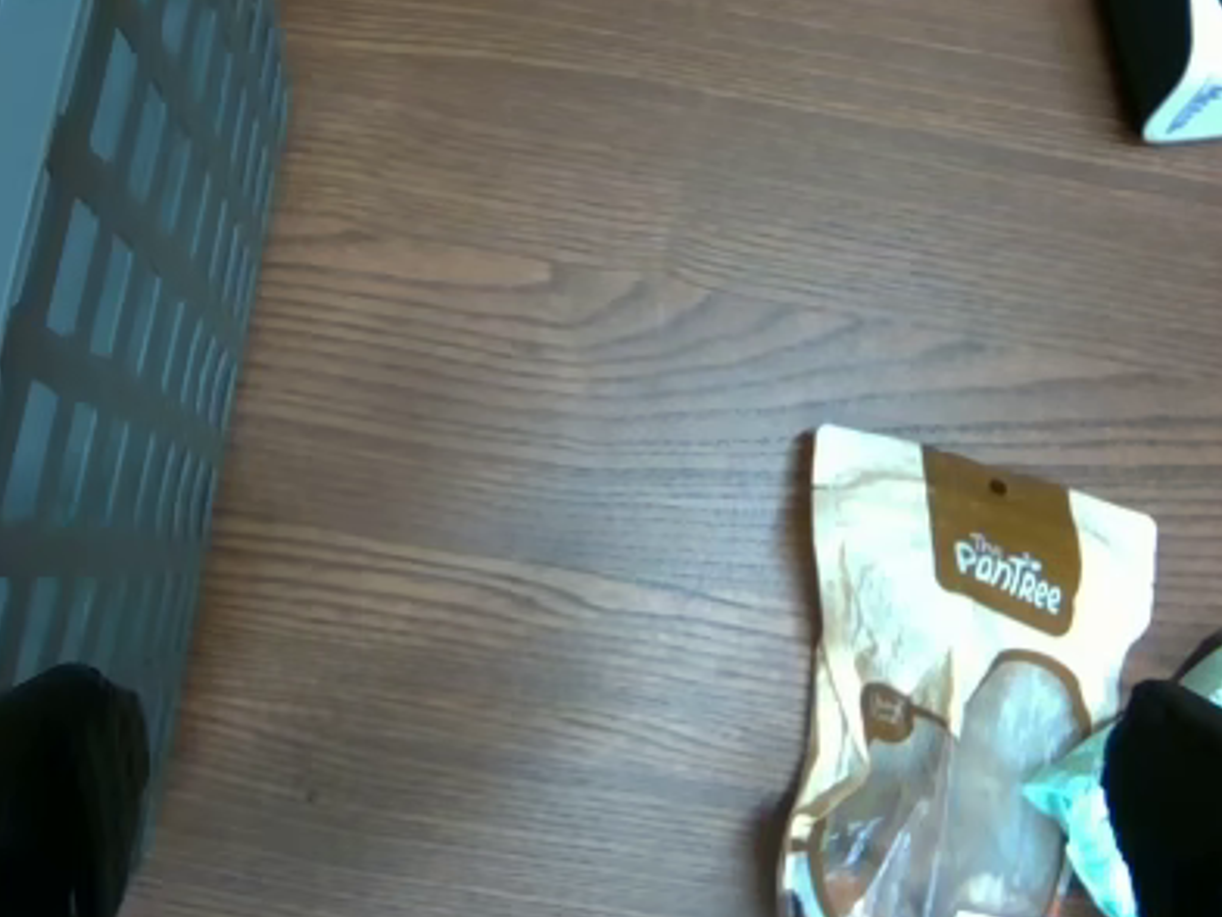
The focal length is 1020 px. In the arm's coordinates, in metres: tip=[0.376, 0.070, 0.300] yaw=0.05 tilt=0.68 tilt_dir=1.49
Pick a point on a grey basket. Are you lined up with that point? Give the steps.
Grey basket: at (32, 101)
Going straight down, the gripper lands at: (530, 627)
Gap right in the picture: about -0.087 m
Gap up in the picture: about 0.087 m
Picture right, in the arm's axes = (cos(yaw), sin(yaw)) = (cos(0.05), sin(0.05)) = (0.999, 0.050)
Picture up, in the arm's axes = (-sin(yaw), cos(yaw)) = (-0.050, 0.999)
Move = gap right * picture right + gap up * picture up = -0.087 * (0.999, 0.050) + 0.087 * (-0.050, 0.999) = (-0.091, 0.083) m
New position = tip + move = (0.376, 0.070) + (-0.091, 0.083) = (0.285, 0.153) m
Length of the move = sqrt((-0.091)^2 + 0.083^2) = 0.123 m
Lined up (within 0.02 m)? 0.123 >= 0.02, so no
